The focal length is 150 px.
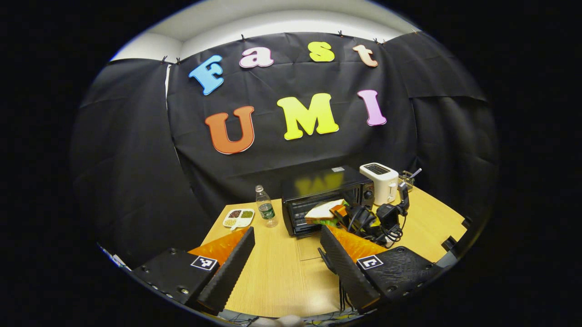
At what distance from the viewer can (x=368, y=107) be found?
2.575 ft

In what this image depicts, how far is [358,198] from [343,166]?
9.00 inches

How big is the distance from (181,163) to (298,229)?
82.2 centimetres

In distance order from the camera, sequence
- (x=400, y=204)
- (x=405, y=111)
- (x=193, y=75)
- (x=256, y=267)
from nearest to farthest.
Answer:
1. (x=400, y=204)
2. (x=256, y=267)
3. (x=193, y=75)
4. (x=405, y=111)

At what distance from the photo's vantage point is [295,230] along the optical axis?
493mm

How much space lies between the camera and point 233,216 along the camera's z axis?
65.9cm

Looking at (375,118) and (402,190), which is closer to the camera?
(402,190)

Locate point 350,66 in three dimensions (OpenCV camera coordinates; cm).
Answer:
(43.8, -81.8, 71.5)

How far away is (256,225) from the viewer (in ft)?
1.95

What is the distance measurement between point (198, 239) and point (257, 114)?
3.312 feet

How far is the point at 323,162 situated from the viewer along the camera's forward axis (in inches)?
33.87

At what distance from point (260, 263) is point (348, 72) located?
1.28 metres

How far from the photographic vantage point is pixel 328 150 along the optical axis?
85.2 cm

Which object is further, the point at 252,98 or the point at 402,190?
the point at 252,98

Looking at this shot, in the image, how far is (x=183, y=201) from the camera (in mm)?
706

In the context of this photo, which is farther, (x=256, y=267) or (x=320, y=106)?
(x=320, y=106)

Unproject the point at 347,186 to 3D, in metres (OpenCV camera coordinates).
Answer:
(0.193, 0.073, 0.449)

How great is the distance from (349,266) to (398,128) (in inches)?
44.74

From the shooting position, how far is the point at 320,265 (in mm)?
346

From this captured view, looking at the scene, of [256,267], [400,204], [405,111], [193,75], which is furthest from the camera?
[405,111]

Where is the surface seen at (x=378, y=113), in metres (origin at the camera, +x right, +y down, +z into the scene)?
(0.612, -0.421, 0.792)

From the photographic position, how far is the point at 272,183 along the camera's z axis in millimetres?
867

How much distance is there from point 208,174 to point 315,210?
714mm
